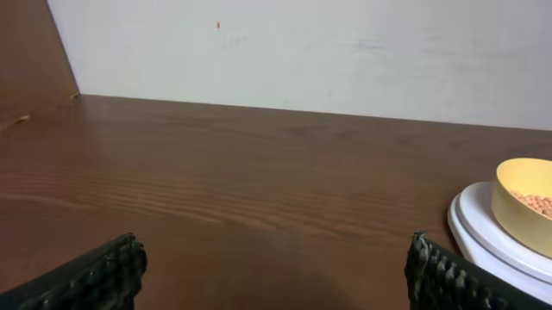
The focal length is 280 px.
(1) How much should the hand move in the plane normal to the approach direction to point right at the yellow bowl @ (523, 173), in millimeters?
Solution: Right: 280 millimeters / down: 86 millimeters
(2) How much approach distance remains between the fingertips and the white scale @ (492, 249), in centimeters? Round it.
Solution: 13 centimeters
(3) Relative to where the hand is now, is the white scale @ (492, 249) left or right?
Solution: Right
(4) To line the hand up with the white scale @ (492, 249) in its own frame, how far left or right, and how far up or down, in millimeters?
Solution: Right: 209 millimeters / down: 130 millimeters
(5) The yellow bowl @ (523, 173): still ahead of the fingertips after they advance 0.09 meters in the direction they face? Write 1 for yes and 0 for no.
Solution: 1
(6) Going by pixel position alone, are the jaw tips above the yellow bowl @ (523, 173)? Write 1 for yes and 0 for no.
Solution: 0
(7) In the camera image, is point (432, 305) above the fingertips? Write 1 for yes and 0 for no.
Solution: 0
